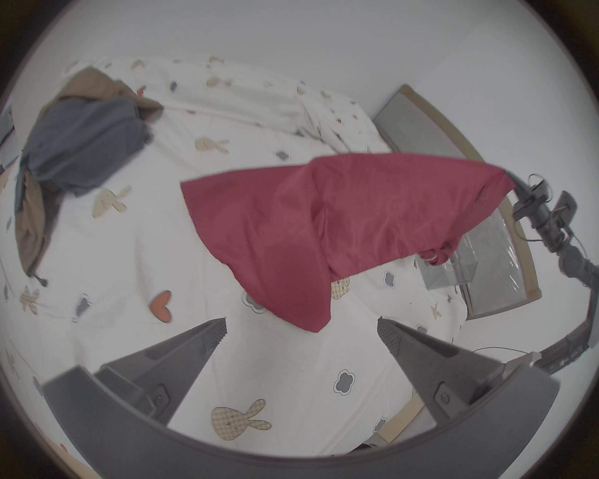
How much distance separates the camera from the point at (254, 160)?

~34.5cm

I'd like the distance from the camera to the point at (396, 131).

~87.1cm

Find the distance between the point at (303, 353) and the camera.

~21.8cm

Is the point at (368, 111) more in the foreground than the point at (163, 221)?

no

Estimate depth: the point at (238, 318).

~20.5cm

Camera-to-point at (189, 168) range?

~26.5cm

